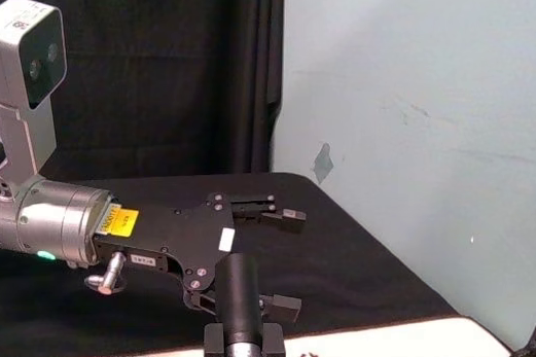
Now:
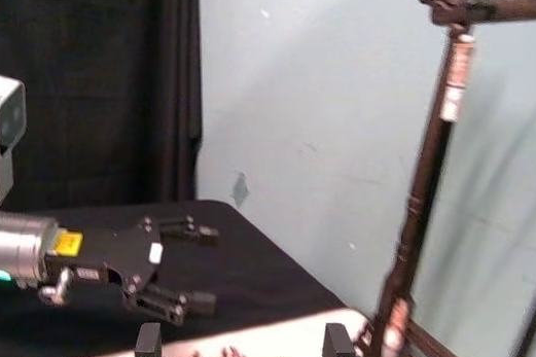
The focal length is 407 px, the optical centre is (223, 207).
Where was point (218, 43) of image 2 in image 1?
out of view
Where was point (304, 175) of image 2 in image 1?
[408, 147]
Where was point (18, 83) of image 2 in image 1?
[51, 9]
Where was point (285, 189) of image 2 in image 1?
[381, 164]
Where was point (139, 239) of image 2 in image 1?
[207, 220]
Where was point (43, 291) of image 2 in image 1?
[90, 279]
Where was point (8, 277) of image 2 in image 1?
[53, 258]
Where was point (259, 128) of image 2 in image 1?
[352, 89]
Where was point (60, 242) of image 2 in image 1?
[112, 220]
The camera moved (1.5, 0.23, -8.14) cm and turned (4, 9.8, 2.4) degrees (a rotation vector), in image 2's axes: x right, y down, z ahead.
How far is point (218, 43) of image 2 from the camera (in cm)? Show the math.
In image 1: out of view, so can't triangulate
Depth by eye ≈ 83.0 cm
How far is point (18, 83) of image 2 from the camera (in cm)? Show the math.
In image 1: (51, 9)
Lens distortion: small
Corrected for the turn = (51, 9) rotated by (-4, -9.8, -2.4) degrees = (-39, 36)
Parallax in x = -39 − 18 = -57 px
Pixels from centre = -39 − 223 = -262 px
Depth = (focal length × move right − pixels from centre × move ahead) / parallax = (407 × 1.5 − (-262) × (-8.14)) / (-57) = (610.5 − 2132.68) / (-57) = -1522.18 / (-57) = 26.7 cm
